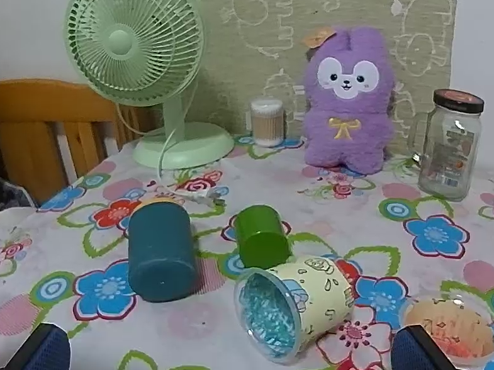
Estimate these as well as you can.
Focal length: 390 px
After mirroring the image horizontally, which of the two has the smaller x coordinate, the small green cup @ <262, 236> or the dark teal cup @ <163, 252>?
a: the small green cup
b: the dark teal cup
=> a
If the dark teal cup @ <163, 252> were moved slightly leftward in the frame, would it get farther from the pale yellow paper cup @ <294, 309> in the image?
a: yes
b: no
=> a
